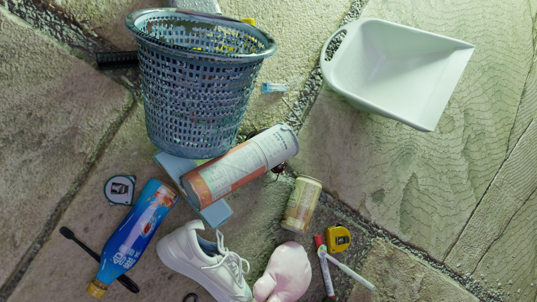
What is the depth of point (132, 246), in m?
0.645
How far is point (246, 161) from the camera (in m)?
0.647
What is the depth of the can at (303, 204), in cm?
80.4
